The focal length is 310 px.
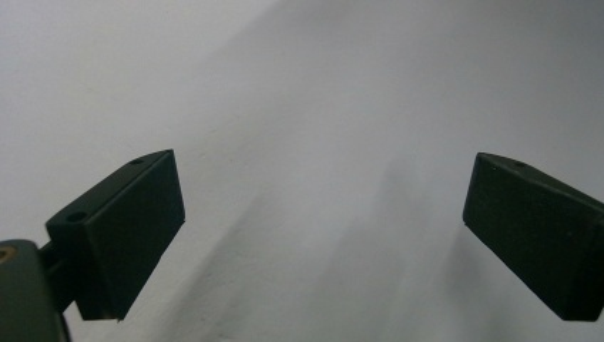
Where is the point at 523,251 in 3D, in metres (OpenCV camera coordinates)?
(0.053, 0.019, 0.073)

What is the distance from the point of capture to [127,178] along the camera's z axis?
0.250ft

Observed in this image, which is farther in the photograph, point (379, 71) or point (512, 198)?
point (379, 71)

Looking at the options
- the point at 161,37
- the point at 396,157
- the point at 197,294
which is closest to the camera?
the point at 197,294

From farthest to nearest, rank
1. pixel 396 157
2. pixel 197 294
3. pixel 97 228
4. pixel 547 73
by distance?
pixel 547 73, pixel 396 157, pixel 197 294, pixel 97 228

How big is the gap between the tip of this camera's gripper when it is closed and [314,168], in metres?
0.028

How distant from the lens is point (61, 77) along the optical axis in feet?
0.571

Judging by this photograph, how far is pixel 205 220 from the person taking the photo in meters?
0.128

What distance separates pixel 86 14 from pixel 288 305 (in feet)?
0.743

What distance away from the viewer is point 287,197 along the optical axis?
133mm

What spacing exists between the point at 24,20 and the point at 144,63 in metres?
0.100

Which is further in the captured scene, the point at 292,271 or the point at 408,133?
the point at 408,133

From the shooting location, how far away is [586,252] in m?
0.060

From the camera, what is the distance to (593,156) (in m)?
0.140

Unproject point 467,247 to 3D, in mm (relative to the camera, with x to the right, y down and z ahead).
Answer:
(65, 30, 120)

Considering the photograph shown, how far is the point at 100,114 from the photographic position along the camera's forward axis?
159 mm

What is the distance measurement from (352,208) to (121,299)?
8.7 centimetres

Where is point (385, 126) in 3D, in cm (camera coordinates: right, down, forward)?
(4.0, -2.2, 15.1)

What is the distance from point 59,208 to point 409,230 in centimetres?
14.8

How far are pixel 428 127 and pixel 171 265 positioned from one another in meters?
0.129

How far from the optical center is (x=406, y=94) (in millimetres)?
161

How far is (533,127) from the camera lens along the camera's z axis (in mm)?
148

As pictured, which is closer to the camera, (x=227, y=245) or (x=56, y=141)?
(x=227, y=245)

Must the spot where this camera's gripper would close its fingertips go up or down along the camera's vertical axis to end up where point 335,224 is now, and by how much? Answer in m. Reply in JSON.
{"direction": "down", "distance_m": 0.020}

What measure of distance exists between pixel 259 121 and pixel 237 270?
7.2 centimetres

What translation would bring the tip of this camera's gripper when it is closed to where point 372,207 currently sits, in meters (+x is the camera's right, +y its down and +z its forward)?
(0.019, 0.013, 0.018)

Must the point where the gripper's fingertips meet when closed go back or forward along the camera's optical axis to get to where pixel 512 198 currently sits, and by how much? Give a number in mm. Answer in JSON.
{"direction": "back", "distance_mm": 36}
